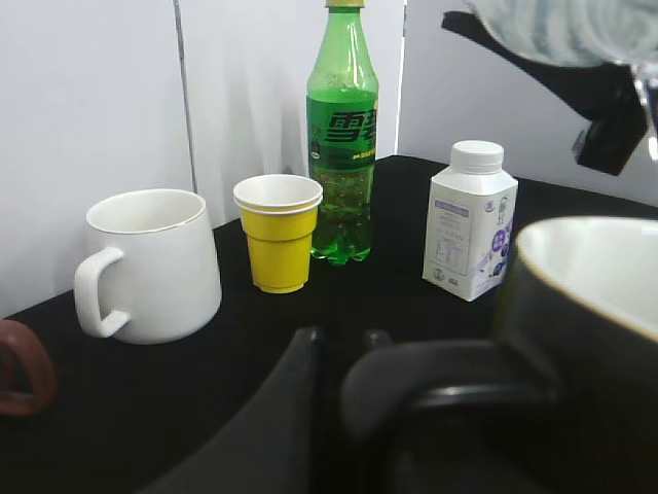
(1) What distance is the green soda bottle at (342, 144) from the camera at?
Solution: 427 mm.
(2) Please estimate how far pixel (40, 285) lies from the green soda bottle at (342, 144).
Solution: 268 mm.
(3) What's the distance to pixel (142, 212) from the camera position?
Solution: 394 mm.
